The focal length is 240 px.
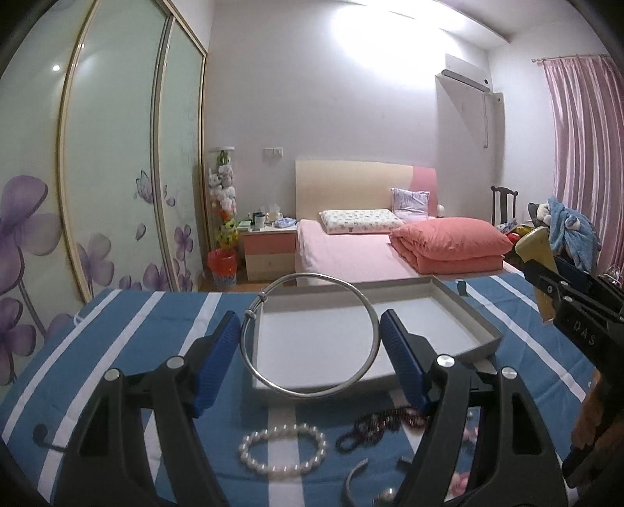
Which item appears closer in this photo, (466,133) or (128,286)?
(128,286)

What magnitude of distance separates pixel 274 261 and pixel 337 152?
116.1 centimetres

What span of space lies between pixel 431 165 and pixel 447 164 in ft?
0.781

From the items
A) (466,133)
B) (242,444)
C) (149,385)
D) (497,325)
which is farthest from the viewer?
(466,133)

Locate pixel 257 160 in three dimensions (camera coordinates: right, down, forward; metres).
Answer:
(-0.488, -0.854, 2.039)

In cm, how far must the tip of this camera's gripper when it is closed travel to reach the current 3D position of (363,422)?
14.7

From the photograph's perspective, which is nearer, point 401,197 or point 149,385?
point 149,385

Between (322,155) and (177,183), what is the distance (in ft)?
4.246

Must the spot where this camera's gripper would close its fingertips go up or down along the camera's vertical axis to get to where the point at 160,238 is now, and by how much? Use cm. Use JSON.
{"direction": "up", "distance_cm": 13.8}

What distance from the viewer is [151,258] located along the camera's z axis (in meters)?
1.187

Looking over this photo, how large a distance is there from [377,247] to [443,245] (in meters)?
0.516

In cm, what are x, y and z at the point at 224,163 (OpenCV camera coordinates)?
(-74.1, -77.0, 184.9)

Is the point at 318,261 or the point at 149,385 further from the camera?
the point at 318,261

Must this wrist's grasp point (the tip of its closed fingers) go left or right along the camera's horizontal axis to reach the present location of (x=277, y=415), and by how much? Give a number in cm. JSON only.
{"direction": "left", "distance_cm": 3.3}

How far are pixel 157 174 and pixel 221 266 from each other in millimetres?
910

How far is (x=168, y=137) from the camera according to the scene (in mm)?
1277

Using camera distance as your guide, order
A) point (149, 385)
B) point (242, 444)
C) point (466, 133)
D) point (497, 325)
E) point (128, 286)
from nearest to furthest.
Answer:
1. point (149, 385)
2. point (242, 444)
3. point (497, 325)
4. point (128, 286)
5. point (466, 133)

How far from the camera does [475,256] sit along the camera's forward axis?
1.128 metres

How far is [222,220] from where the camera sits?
199.1cm

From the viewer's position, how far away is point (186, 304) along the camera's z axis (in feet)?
1.276

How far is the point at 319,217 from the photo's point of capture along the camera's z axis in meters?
2.123

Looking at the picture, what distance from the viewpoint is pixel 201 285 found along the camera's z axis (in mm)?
1939

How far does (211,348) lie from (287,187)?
2.176 metres

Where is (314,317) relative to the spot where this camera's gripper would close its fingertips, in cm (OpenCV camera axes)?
(0.5, 6.3, 23.6)

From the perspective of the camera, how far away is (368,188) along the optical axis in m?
2.153

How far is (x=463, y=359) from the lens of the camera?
0.226m

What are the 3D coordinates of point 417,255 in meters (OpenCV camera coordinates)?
(0.593, 0.005, 1.250)
